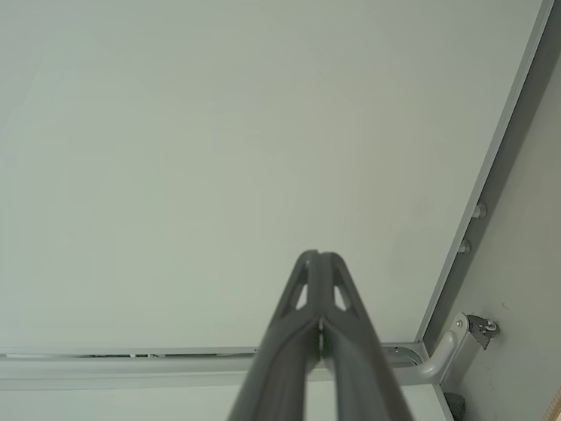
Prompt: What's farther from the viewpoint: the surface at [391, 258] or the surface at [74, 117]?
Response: The farther one is the surface at [391, 258].

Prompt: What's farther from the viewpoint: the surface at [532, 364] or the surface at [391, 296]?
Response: The farther one is the surface at [391, 296].

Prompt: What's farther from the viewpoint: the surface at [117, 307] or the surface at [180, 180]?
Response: The farther one is the surface at [117, 307].

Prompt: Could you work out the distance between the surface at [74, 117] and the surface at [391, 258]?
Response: Looks like 64.6 cm.

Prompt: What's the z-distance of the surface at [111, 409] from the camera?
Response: 73.3 cm, roughly.

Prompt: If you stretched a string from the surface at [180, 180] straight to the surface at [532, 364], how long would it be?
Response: Around 71.3 cm.

